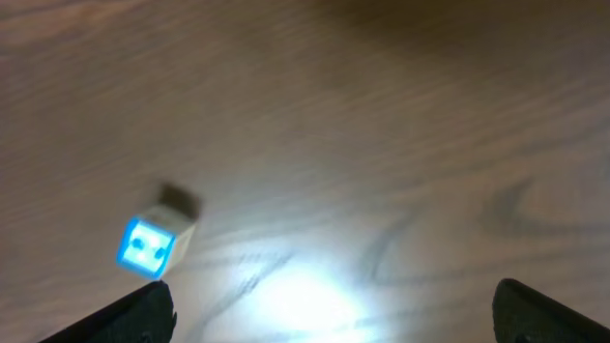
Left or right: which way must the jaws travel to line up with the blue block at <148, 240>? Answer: left
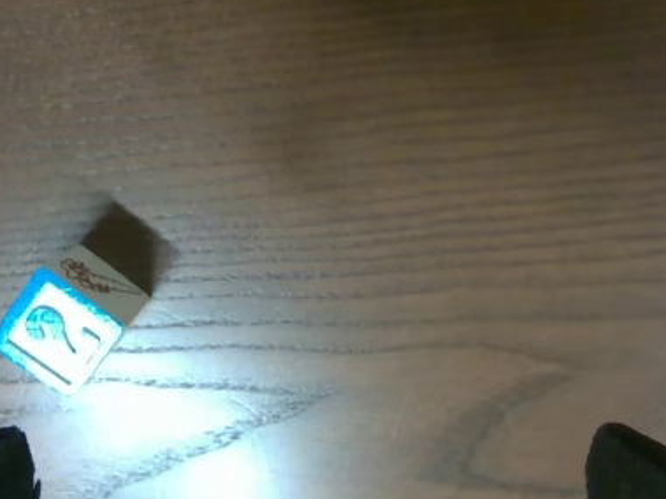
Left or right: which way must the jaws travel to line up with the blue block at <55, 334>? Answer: left
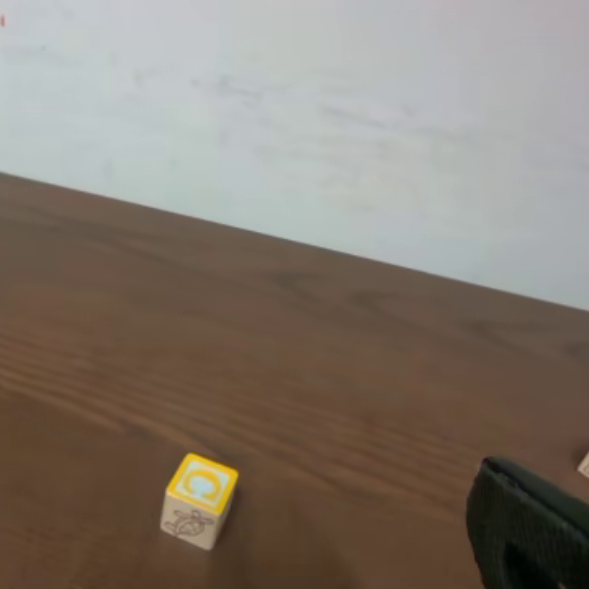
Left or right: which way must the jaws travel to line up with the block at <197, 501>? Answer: left
